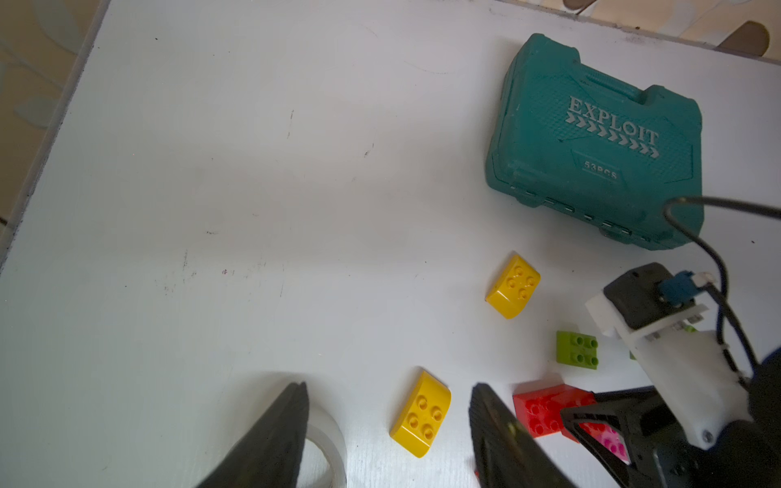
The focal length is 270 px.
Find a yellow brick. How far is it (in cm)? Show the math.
Pixel: (416, 428)
Edge pixels: (405, 405), (440, 424)
Size in the image = sqrt((440 - 405)^2 + (424 - 405)^2) = 40 px
Real size: about 3.5 cm
Distance from the camera = focal length * real size / size in the image = 270 * 3.5 / 40 = 23.6 cm
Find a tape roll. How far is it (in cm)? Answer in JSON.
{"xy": [323, 432], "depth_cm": 21.1}
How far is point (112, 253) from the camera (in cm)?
25.7
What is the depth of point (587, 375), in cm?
29.7
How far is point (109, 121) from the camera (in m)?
0.286
